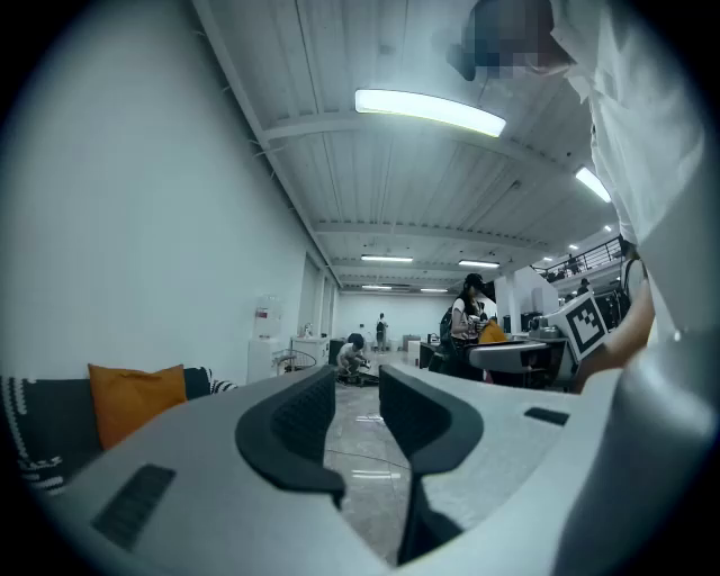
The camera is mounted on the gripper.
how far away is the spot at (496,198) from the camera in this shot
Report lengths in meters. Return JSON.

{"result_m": 2.14}

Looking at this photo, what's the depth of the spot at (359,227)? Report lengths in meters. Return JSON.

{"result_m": 3.14}

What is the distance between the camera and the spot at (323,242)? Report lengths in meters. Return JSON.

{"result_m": 3.99}

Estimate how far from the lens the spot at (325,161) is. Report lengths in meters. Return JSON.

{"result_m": 1.81}

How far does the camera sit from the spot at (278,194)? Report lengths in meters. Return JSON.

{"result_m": 2.06}

